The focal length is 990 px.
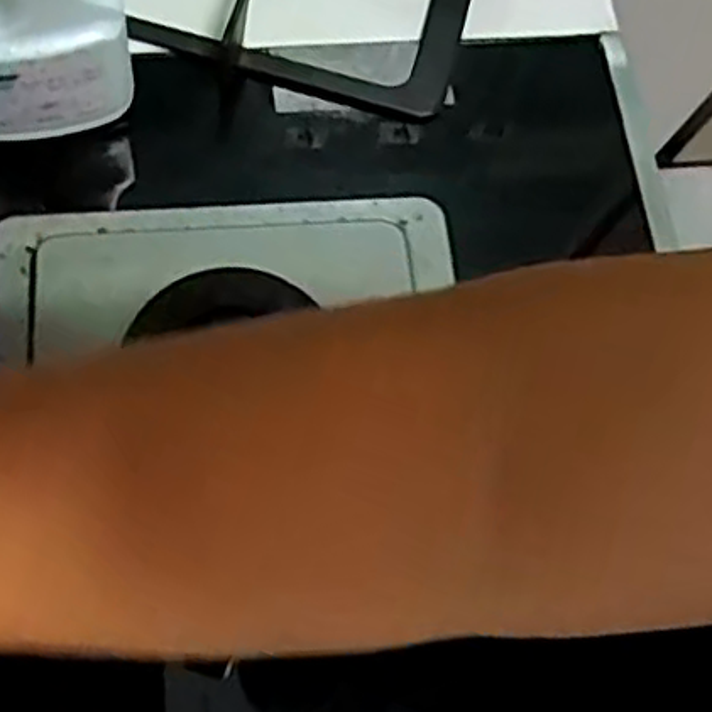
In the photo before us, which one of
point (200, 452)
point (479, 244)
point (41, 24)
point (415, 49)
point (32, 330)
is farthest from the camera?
point (479, 244)

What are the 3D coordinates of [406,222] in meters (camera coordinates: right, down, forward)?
(0.030, -0.081, 0.598)

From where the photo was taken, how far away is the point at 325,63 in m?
0.659

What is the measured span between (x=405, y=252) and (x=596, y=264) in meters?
0.332

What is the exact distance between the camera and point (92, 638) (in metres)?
0.237

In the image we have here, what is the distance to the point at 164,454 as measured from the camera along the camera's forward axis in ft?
0.810

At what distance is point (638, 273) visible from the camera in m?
0.260

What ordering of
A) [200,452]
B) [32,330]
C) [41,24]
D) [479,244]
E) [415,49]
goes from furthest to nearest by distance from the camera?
[479,244] → [415,49] → [32,330] → [41,24] → [200,452]

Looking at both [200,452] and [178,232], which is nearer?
[200,452]

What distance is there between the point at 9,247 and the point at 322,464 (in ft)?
1.214

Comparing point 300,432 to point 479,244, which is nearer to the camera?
point 300,432

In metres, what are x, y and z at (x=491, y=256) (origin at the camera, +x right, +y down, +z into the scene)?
(0.199, -0.149, 1.493)

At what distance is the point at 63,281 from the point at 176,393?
33.2cm

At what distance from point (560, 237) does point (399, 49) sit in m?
0.891

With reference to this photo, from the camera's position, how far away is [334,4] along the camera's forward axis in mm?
699

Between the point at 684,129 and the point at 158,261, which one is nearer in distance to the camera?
the point at 158,261

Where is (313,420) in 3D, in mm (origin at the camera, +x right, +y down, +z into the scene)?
(-11, 16, 253)

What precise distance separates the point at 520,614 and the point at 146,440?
0.102 m

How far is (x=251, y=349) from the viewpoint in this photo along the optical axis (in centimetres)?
25.7

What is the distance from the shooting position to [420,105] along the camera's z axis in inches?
24.54

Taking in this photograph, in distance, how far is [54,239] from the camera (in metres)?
0.560

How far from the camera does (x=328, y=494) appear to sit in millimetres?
251
